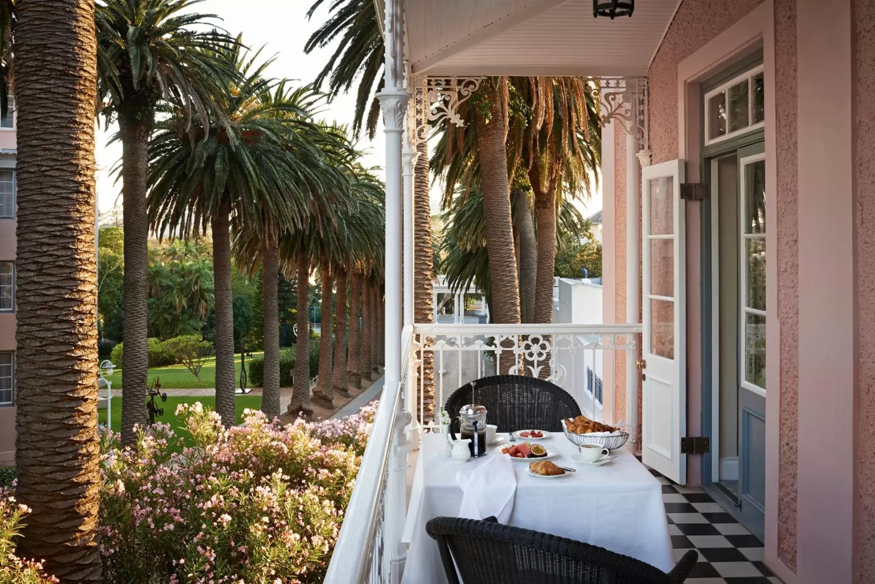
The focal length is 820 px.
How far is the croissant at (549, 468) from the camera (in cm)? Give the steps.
Endpoints: (529, 468), (563, 468)
Physical size ≈ 14.8 cm
Apparent size = 563 − 529 = 34 px
Depth = focal length × physical size ÷ apparent size = 820 × 14.8 ÷ 34 = 356.9 cm
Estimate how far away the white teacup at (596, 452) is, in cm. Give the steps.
Endpoints: (580, 454), (609, 450)
Physical size ≈ 13.2 cm
Apparent size = √((609 − 580)² + (454 − 450)²) = 29 px
Depth = focal length × physical size ÷ apparent size = 820 × 13.2 ÷ 29 = 373.2 cm
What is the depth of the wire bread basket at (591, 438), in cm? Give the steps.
Endpoints: (562, 427), (629, 437)
Physical size ≈ 31.6 cm
Apparent size = √((629 − 562)² + (437 − 427)²) = 68 px
Depth = focal length × physical size ÷ apparent size = 820 × 31.6 ÷ 68 = 381.1 cm
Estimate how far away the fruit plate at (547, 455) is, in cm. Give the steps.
Endpoints: (495, 451), (559, 455)
Physical size ≈ 30.7 cm
Apparent size = √((559 − 495)² + (455 − 451)²) = 64 px
Depth = focal length × physical size ÷ apparent size = 820 × 30.7 ÷ 64 = 393.3 cm
